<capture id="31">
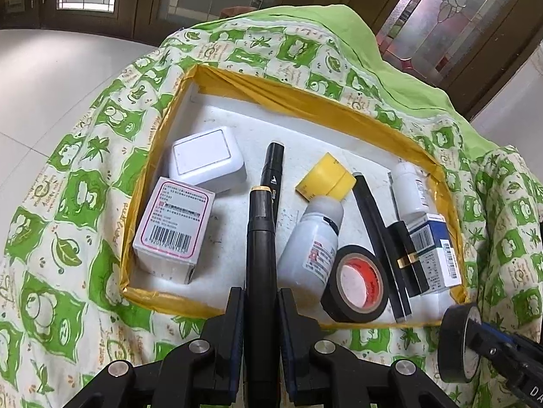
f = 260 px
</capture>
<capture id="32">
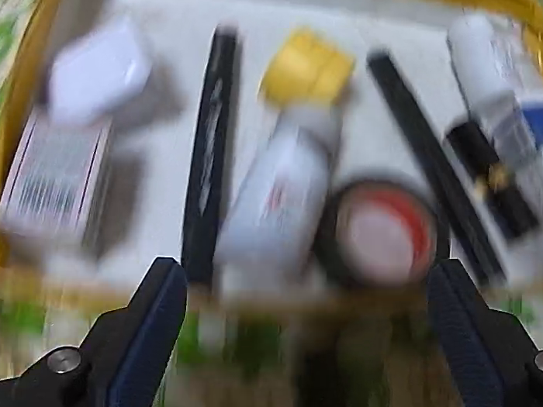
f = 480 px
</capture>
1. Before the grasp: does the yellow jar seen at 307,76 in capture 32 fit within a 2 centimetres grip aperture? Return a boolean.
false
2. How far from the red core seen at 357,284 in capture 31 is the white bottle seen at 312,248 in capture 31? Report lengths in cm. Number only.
7.3
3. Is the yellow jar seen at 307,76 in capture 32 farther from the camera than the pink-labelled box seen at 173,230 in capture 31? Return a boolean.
true
